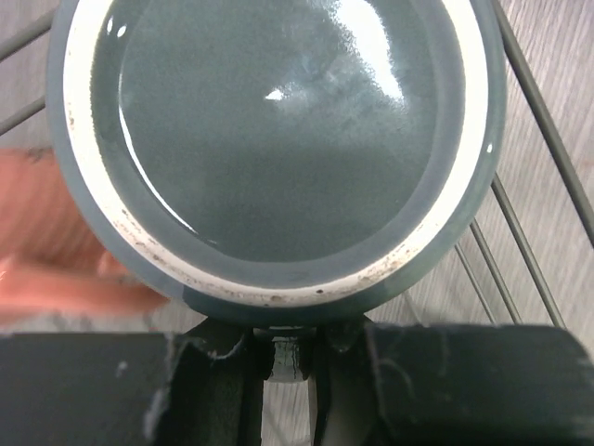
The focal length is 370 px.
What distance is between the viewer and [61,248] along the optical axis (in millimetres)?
121

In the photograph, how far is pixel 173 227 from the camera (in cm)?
7.2

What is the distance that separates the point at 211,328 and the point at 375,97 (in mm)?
60

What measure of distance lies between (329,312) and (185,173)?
0.132 ft

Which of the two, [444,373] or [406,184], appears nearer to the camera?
[444,373]

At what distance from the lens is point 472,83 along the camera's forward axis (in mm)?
68

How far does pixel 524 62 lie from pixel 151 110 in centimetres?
17.6

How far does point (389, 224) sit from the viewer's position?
71 mm

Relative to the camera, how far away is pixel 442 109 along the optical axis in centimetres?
7.0

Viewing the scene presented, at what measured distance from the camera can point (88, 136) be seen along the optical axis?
6.9cm

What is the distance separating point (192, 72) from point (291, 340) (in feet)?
0.209

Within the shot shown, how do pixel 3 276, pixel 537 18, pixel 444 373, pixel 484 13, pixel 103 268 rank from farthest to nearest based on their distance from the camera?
1. pixel 537 18
2. pixel 103 268
3. pixel 3 276
4. pixel 484 13
5. pixel 444 373

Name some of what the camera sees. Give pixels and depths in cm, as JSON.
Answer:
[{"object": "grey mug", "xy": [278, 139], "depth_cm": 7.1}]

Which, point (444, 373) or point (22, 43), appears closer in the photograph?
point (444, 373)

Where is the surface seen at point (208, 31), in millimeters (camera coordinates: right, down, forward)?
(-17, -37, 70)

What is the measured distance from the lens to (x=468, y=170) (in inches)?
2.74

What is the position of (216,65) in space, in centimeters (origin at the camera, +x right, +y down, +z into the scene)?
(-1.6, -3.1, 7.0)

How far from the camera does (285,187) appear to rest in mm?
72
